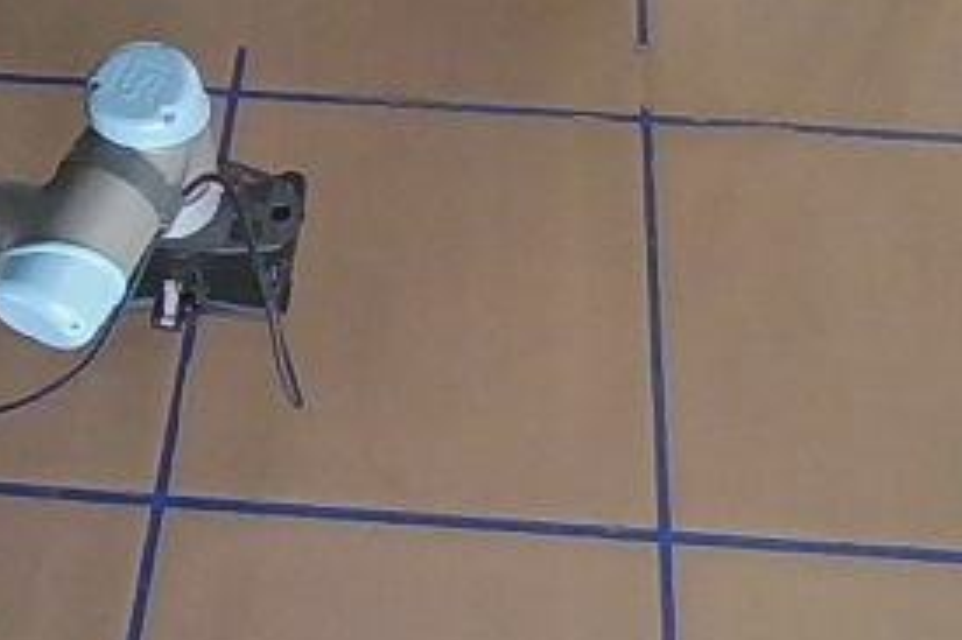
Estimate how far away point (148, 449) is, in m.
1.046
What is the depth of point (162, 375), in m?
1.086
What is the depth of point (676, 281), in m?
1.136
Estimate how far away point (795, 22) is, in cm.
130.7
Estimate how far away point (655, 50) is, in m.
1.284
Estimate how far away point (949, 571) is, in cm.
98.9
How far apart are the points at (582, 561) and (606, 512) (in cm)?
4.5
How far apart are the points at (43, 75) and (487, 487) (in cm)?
58.8
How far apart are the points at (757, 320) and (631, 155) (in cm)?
19.5
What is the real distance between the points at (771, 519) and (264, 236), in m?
0.456
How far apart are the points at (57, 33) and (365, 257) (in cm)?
40.6
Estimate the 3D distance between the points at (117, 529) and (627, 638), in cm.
39.9
